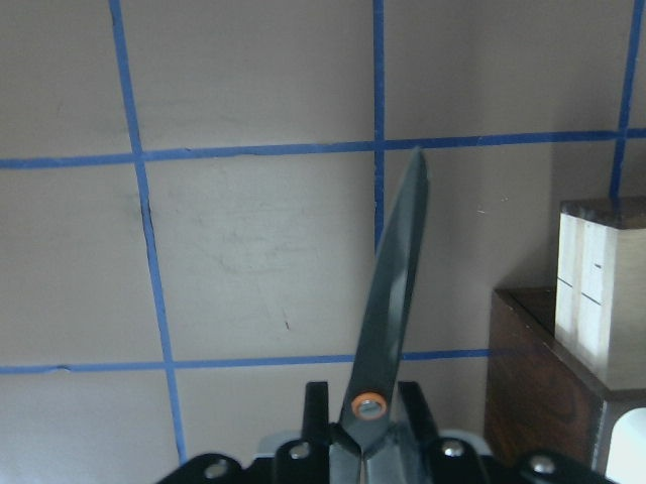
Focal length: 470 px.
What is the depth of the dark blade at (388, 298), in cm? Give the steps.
True size ≈ 1.2 cm
Endpoints: (368, 295), (409, 303)
Size in pixels = sqrt((409 - 368)^2 + (303 - 295)^2) = 42 px
Distance = focal length * true size / size in pixels = 470 * 1.2 / 42 = 13.4 cm
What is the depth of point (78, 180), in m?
0.477
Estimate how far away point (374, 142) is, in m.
0.467
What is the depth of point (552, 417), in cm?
38.1
